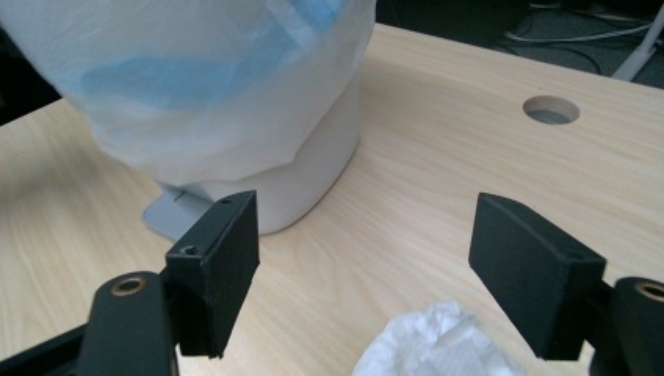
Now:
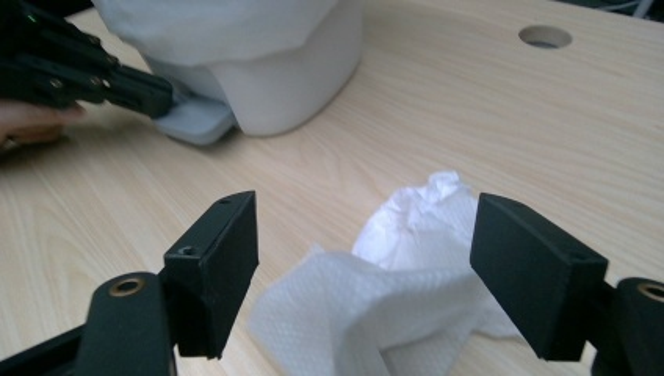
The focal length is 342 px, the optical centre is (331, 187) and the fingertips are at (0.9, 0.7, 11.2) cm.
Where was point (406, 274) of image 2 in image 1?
out of view
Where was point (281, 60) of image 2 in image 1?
[270, 172]
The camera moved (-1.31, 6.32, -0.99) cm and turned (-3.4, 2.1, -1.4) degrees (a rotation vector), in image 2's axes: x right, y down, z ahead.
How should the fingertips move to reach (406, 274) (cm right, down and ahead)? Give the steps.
Same point in image 1: out of view, so can't triangulate
Estimated depth ≈ 12.7 cm
Right of the camera = (x - centre x) * depth / focal length = (406 - 331) * 12.7 / 342 = 2.8 cm
Down from the camera = (y - centre y) * depth / focal length = (274 - 187) * 12.7 / 342 = 3.2 cm
Offset = (right, down, depth) - fingertips = (2.8, 3.2, 12.7) - (0.9, 0.7, 11.2) = (1.9, 2.5, 1.5) cm
Between the fingers? no
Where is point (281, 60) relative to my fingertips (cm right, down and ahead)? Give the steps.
Same point in image 1: (270, 172)
Lens distortion: small
Without the rotation = (270, 172) rotated by (3.4, -2.1, 1.4) degrees = (257, 150)
Disparity in y = 150 - 60 = 90 px
Pixels from centre = 150 - 187 = -37 px
Depth = (focal length * move down - pixels from centre * move ahead) / disparity = (342 * 6.32 - (-37) * (-0.99)) / 90 = (2161.44 - 36.63) / 90 = 2124.81 / 90 = 23.6 cm
Right of the camera = (x - centre x) * depth / focal length = (281 - 331) * 23.6 / 342 = -3.5 cm
Down from the camera = (y - centre y) * depth / focal length = (60 - 187) * 23.6 / 342 = -8.8 cm
Offset = (right, down, depth) - fingertips = (-3.5, -8.8, 23.6) - (0.9, 0.7, 11.2) = (-4.4, -9.5, 12.4) cm
Between the fingers? no
